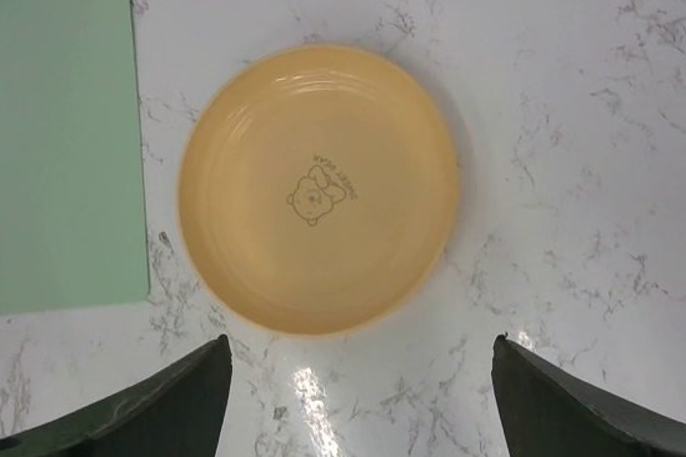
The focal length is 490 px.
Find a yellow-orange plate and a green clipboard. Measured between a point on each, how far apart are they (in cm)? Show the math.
Yellow-orange plate: at (320, 169), depth ≈ 34.6 cm
Green clipboard: at (56, 175), depth ≈ 40.3 cm
Gap in the image plane ≈ 22.6 cm
Depth gap = 40.3 - 34.6 = 5.7 cm
Total distance = sqrt(gap in the image plane^2 + depth gap^2) = sqrt(22.6^2 + 5.7^2) = 23.3 cm
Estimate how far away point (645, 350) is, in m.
0.30
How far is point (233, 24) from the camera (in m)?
0.37
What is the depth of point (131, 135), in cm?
38.8
